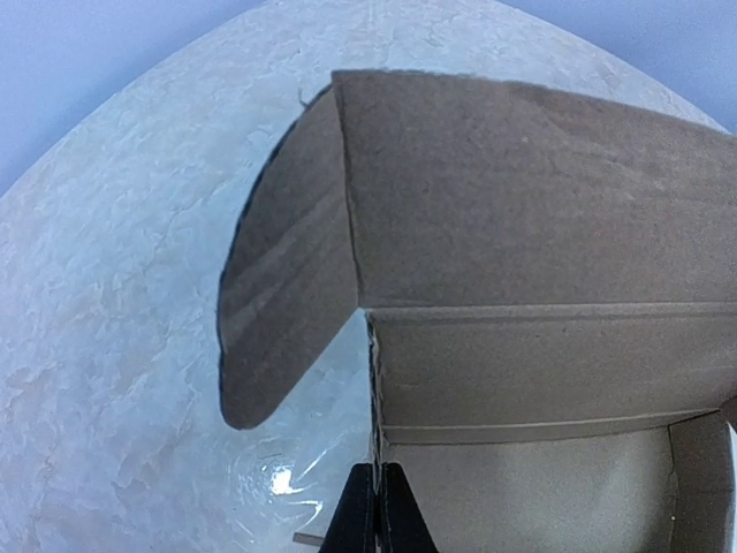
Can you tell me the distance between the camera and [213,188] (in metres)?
0.280

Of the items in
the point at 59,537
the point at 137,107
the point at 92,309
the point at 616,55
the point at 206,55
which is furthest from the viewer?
the point at 616,55

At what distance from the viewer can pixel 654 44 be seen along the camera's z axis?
0.383 metres

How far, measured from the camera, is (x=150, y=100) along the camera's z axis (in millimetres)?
335

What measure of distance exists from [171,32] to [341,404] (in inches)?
17.55

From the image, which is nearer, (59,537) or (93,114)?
(59,537)

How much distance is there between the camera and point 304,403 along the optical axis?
0.211m

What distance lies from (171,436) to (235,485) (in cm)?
4.7

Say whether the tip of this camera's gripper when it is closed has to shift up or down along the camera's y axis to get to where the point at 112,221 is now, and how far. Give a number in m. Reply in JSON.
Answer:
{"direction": "up", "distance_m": 0.093}

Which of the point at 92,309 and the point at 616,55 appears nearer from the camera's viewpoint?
the point at 92,309

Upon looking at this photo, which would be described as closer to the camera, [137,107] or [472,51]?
[137,107]

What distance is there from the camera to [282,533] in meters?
0.178

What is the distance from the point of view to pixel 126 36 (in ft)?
1.079

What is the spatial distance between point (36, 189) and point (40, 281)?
0.114 meters

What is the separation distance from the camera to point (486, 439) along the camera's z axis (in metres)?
0.190

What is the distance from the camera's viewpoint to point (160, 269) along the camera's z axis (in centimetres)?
24.9

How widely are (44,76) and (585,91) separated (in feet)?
1.801

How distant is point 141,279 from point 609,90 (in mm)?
475

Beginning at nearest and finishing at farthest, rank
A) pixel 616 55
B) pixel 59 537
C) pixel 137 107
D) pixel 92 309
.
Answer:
pixel 59 537 → pixel 92 309 → pixel 137 107 → pixel 616 55

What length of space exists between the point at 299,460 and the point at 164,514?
86mm

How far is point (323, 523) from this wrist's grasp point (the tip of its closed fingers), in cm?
11.8

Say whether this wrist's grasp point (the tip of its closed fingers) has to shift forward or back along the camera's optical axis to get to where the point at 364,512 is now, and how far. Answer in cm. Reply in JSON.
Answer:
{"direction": "back", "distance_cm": 2.4}

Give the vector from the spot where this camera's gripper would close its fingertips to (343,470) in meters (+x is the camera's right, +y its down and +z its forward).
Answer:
(-0.015, 0.050, 0.101)

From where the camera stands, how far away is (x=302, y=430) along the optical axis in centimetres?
20.5

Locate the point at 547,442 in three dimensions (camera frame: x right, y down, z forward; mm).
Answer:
(96, 90, 194)

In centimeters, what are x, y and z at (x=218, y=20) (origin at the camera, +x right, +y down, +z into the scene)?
(-19.2, -32.5, 42.0)

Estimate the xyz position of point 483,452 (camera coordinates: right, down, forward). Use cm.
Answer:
(5.9, 9.2, 19.4)
